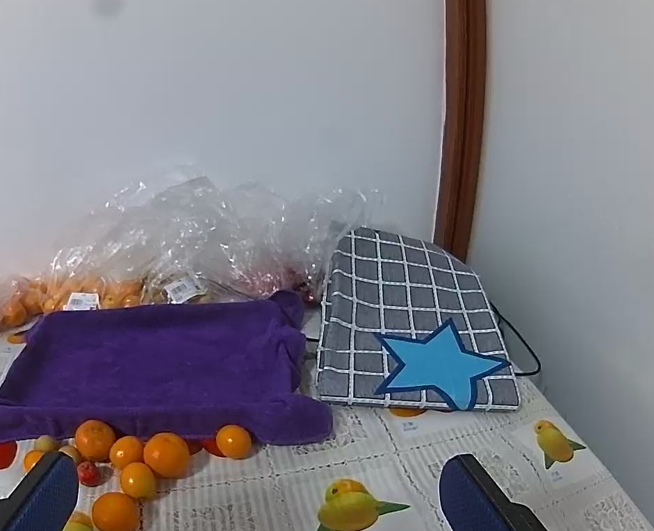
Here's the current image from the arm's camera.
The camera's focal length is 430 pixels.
[request] What distance is the small red fruit at 88,472 from the camera at? Use mm.
[reply] 308 mm.
[request] Who's closer to the camera, the purple towel at 158,371 or the point at 357,309?
[reply] The purple towel at 158,371.
[request] Which one is closer up, the blue star at 409,346 or the point at 593,487?
[reply] The point at 593,487.
[request] the point at 581,474 further from lens than the point at 202,146
[reply] No.
[request] What depth does the camera see the point at 317,246 at? Use mm.
[reply] 576 mm.
[request] What's the camera's distance to the point at 324,171? Use mm.
[reply] 725 mm.
[request] Where along the depth axis is the point at 1,17, counting from the camera? Use mm.
[reply] 446 mm.
